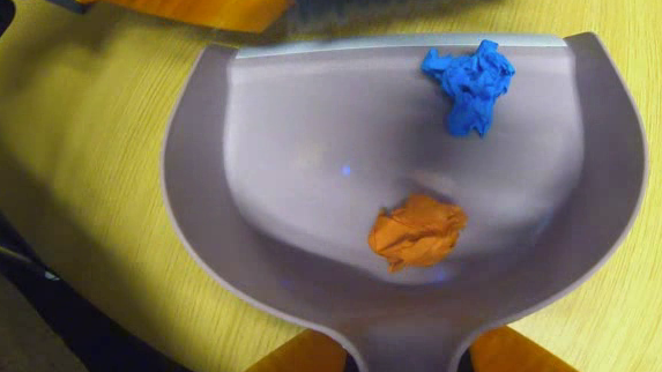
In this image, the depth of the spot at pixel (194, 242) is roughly 5.4 in.
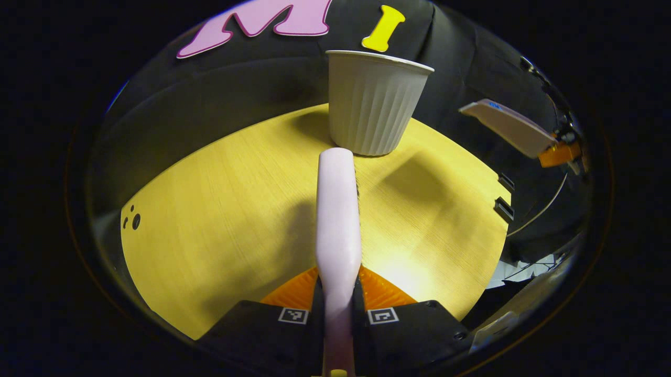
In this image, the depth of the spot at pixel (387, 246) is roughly 9.2 in.
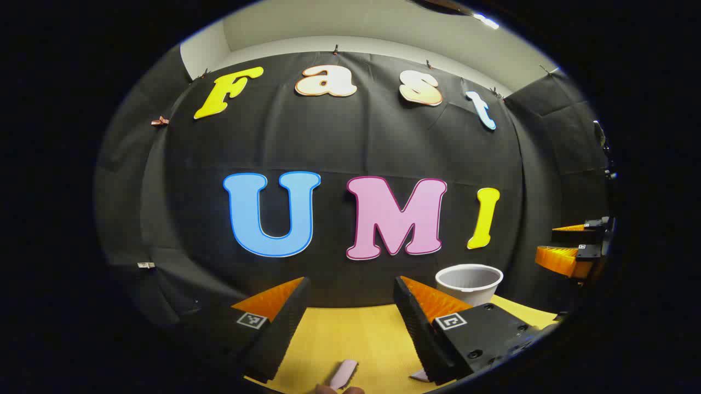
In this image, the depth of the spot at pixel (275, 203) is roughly 20.2 in.
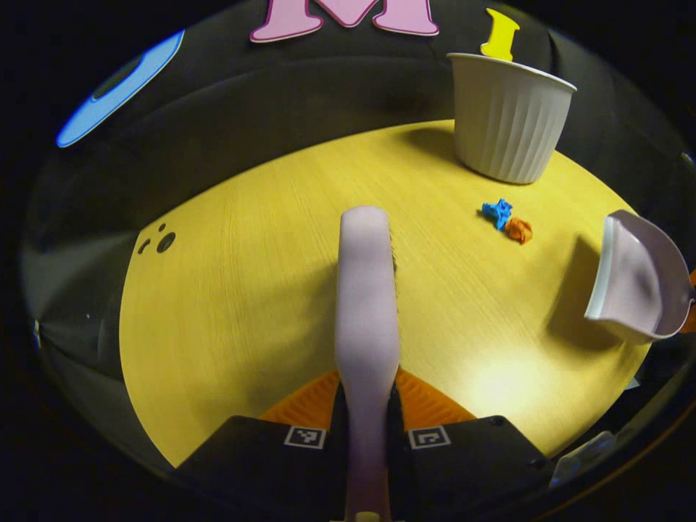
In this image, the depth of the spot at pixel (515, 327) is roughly 7.2 in.
